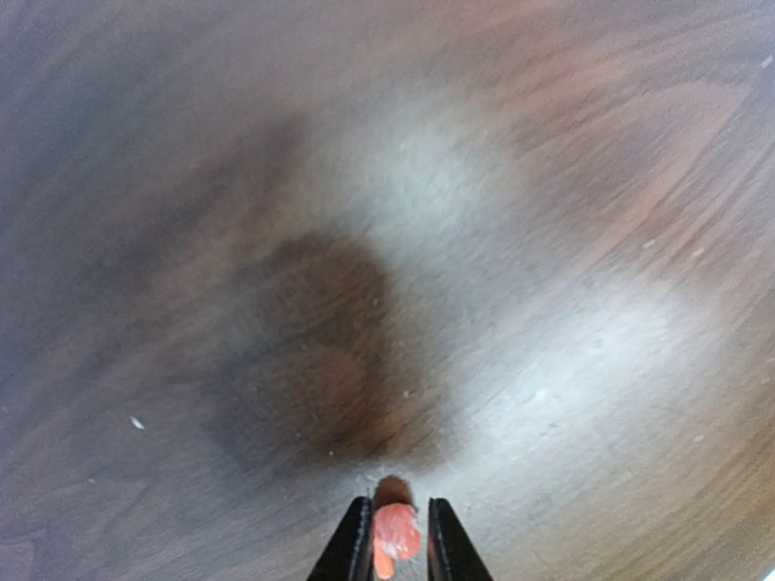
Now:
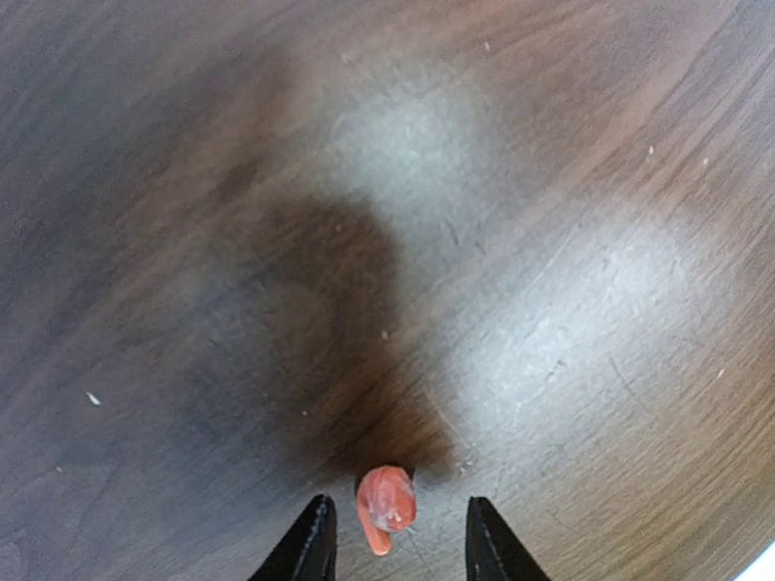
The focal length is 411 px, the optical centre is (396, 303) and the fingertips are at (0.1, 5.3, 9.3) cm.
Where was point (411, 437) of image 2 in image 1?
[420, 480]
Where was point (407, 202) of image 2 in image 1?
[435, 285]
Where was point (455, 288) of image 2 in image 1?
[469, 359]
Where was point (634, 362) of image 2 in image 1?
[618, 427]
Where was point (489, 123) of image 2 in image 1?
[510, 220]
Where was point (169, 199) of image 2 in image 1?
[226, 259]
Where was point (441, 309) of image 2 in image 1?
[456, 376]
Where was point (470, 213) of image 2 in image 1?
[487, 297]
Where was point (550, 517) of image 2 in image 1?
[535, 555]
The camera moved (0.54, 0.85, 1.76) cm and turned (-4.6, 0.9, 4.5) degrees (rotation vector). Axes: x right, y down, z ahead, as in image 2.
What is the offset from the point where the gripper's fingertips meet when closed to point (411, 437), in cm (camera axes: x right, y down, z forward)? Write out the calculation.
Same point in image 1: (420, 480)
Lens distortion: too large to triangulate
Estimated depth ≈ 10.4 cm
Right of the camera = (x - centre x) × depth / focal length = (411 - 396) × 10.4 / 411 = 0.4 cm
Down from the camera = (y - centre y) × depth / focal length = (437 - 303) × 10.4 / 411 = 3.4 cm
Offset = (right, down, depth) - fingertips = (0.4, 3.4, 10.4) - (0.1, 5.3, 9.3) = (0.3, -1.9, 1.1) cm
Would the fingertips close on that exact spot? no
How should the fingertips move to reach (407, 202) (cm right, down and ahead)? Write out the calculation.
Same point in image 1: (435, 285)
Lens distortion: small
With the camera's turn undone = (435, 285) rotated by (4.6, -0.9, -4.5) degrees = (426, 249)
Disparity in y = 249 - 202 = 47 px
Pixels from centre = 249 - 303 = -54 px
Depth = (focal length × move down - pixels from centre × move ahead) / disparity = (411 × 0.85 - (-54) × 1.76) / 47 = (349.35 - (-95.04)) / 47 = 444.39 / 47 = 9.5 cm
Right of the camera = (x - centre x) × depth / focal length = (407 - 396) × 9.5 / 411 = 0.3 cm
Down from the camera = (y - centre y) × depth / focal length = (202 - 303) × 9.5 / 411 = -2.3 cm
Offset = (right, down, depth) - fingertips = (0.3, -2.3, 9.5) - (0.1, 5.3, 9.3) = (0.2, -7.6, 0.2) cm
Would the fingertips close on that exact spot? no
